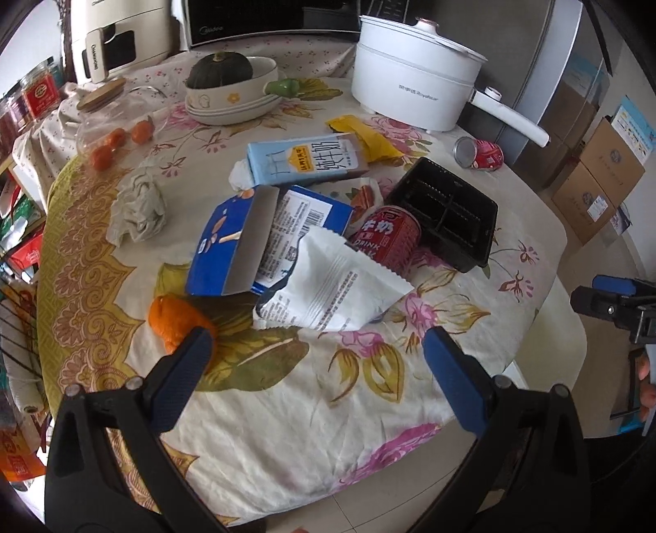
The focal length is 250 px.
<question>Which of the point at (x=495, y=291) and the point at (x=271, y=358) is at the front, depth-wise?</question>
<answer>I'd say the point at (x=271, y=358).</answer>
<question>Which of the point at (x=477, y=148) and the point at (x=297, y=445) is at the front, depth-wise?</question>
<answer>I'd say the point at (x=297, y=445).</answer>
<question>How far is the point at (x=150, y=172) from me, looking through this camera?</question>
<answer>That's 21.1 cm.</answer>
